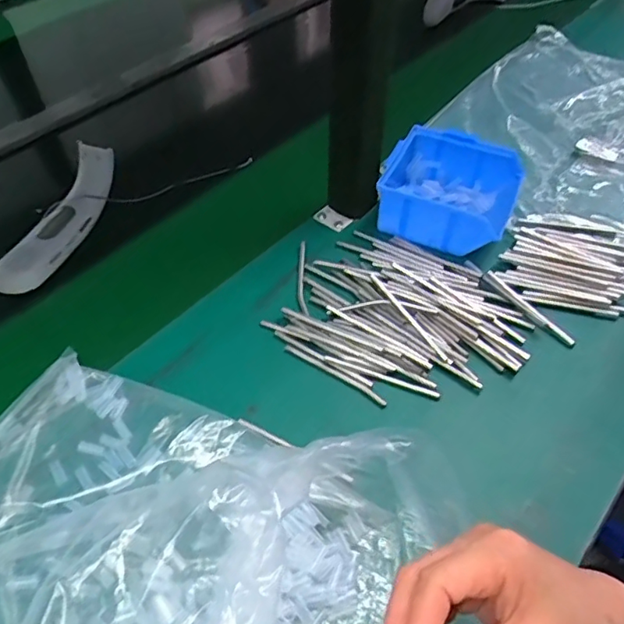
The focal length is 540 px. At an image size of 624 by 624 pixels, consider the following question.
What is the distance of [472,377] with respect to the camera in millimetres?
481

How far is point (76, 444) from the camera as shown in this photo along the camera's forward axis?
0.44m

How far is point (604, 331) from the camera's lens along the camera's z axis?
0.52 metres

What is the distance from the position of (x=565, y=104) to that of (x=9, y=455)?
79.9 centimetres

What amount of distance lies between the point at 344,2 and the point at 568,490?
17.36 inches

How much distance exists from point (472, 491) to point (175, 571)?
22.8 cm

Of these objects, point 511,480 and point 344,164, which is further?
point 344,164

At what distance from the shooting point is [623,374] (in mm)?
488

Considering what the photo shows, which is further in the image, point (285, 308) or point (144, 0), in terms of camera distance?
point (144, 0)

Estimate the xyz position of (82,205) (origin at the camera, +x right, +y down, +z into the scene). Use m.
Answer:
(-0.267, -0.124, 0.631)

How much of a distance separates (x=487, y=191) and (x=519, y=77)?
28.5 cm

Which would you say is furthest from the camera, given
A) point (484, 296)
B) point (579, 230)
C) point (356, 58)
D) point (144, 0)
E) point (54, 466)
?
point (144, 0)

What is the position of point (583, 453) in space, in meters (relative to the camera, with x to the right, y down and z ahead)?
(0.220, 0.115, 0.442)

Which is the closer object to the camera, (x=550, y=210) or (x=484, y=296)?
(x=484, y=296)

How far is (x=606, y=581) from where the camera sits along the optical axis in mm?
286

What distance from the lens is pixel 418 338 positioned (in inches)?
19.67

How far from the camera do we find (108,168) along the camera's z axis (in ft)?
2.09

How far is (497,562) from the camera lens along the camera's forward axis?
26.2 centimetres

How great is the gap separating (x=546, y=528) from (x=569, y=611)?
164 millimetres

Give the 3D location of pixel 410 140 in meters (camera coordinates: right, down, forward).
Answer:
(0.111, -0.192, 0.611)

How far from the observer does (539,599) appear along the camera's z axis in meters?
0.26

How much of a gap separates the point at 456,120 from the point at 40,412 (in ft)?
2.14

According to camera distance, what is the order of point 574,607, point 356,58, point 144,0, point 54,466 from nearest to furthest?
1. point 574,607
2. point 54,466
3. point 356,58
4. point 144,0
